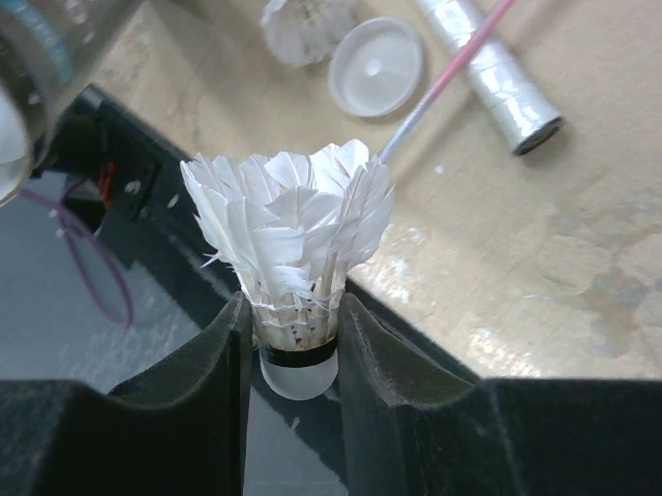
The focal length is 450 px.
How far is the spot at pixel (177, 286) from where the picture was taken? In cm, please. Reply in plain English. The camera is separated from the spot at pixel (177, 286) by 41.3 centimeters.
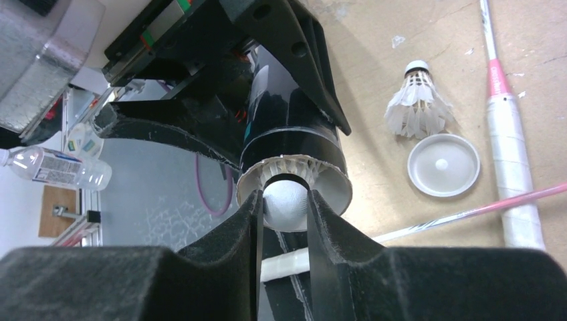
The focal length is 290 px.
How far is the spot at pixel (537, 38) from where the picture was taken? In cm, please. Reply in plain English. The camera is separated from the spot at pixel (537, 38) by 28.1 centimeters.
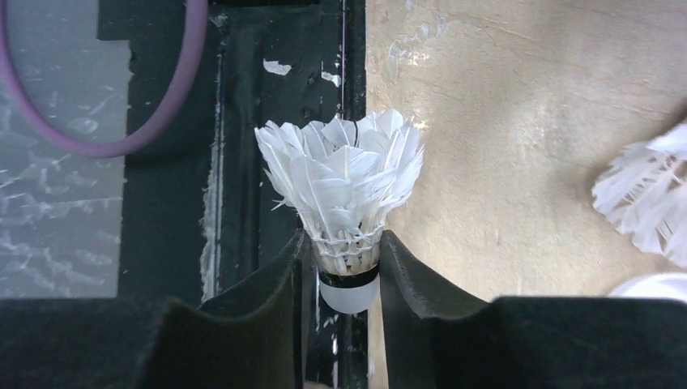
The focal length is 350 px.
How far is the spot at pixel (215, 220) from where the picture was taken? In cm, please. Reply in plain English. The camera is separated from the spot at pixel (215, 220) by 17.2 centimeters.
